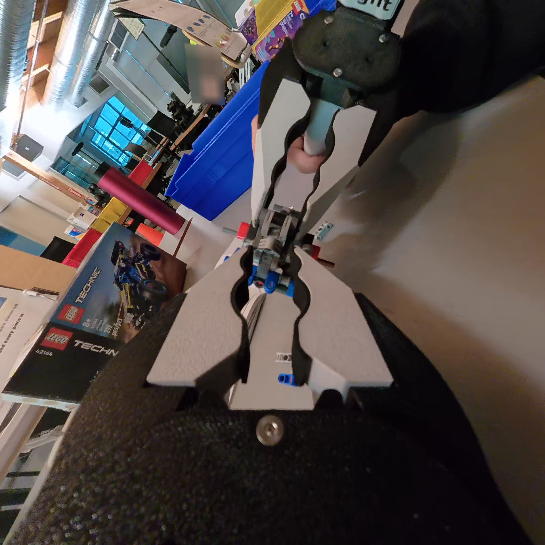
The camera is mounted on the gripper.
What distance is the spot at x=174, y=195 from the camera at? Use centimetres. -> 43.8
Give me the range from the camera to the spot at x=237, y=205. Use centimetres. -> 45.3
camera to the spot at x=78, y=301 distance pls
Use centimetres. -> 27.4
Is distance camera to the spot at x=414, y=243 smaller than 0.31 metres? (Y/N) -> Y
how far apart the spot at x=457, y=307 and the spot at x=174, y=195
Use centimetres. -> 45.6
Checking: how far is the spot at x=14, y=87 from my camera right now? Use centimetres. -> 344.3
